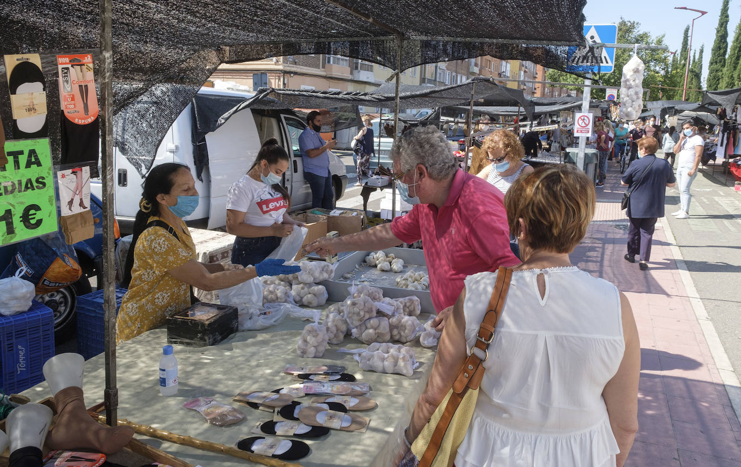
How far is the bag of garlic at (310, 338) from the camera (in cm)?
273.6
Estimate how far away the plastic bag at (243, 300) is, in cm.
333.0
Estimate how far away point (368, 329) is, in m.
2.94
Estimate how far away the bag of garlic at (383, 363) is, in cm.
256.4
